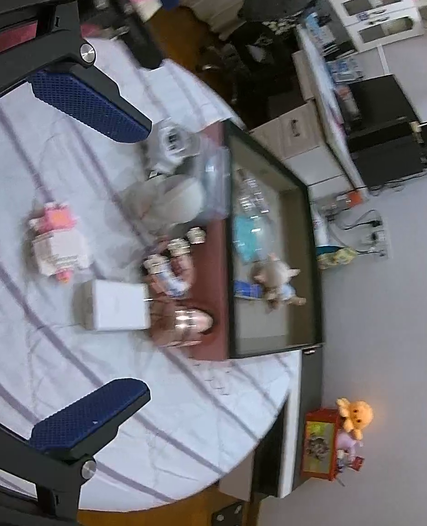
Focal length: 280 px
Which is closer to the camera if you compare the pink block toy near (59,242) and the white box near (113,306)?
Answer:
Pretty sure it's the pink block toy.
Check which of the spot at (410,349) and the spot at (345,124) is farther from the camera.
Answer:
The spot at (345,124) is further away.
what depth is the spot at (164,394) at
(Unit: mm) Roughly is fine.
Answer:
It's about 244 millimeters away.
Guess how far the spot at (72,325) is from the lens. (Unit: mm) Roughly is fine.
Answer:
About 196 millimeters from the camera.
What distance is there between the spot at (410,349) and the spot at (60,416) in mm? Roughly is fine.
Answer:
1401 millimeters or so.
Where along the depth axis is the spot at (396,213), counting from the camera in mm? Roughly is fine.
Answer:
About 1259 millimeters.
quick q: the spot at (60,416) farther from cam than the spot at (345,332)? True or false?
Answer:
false
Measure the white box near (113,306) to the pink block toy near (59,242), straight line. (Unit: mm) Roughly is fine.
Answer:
They're about 65 millimeters apart.
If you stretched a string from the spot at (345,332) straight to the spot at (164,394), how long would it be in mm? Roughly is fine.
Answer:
My estimate is 1277 millimeters.
